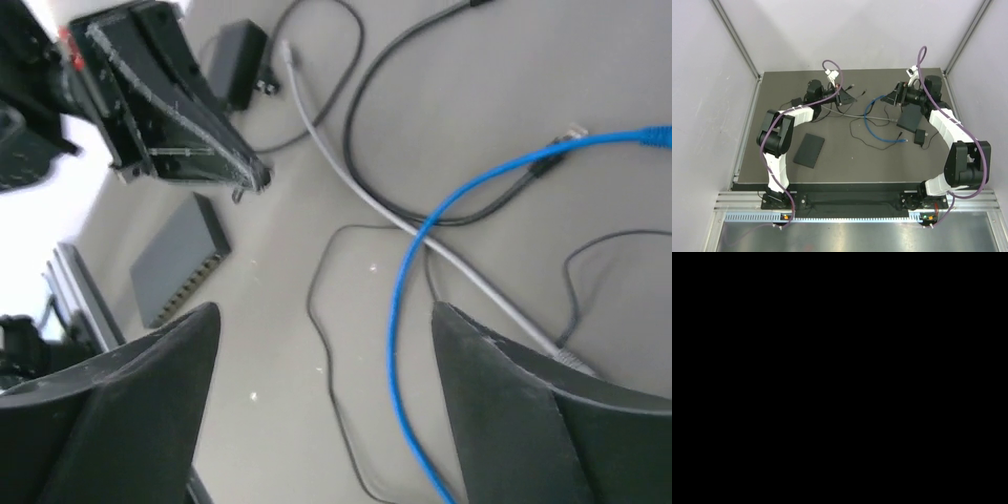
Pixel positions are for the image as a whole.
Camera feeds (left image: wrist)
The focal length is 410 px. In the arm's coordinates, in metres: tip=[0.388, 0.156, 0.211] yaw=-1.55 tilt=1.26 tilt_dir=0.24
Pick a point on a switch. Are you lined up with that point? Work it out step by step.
Switch: pixel (180, 257)
Where the gripper would land if lowered vertically: (479, 351)
Offset right in the image: about -0.344 m
Offset up in the image: about 0.128 m
Image right, in the arm's axes = (cos(yaw), sin(yaw)) = (cos(-1.55), sin(-1.55)) = (0.021, -1.000)
Image up, in the arm's axes = (-sin(yaw), cos(yaw)) = (1.000, 0.021)
Move = offset right * image right + offset up * image up = -0.344 * (0.021, -1.000) + 0.128 * (1.000, 0.021) = (0.121, 0.347) m
Goal = tip + move = (0.388, 0.156) + (0.121, 0.347) = (0.509, 0.503) m
Distance to move = sqrt(0.121^2 + 0.347^2) = 0.367 m
Lined up (within 0.02 m)? 0.367 >= 0.02, so no
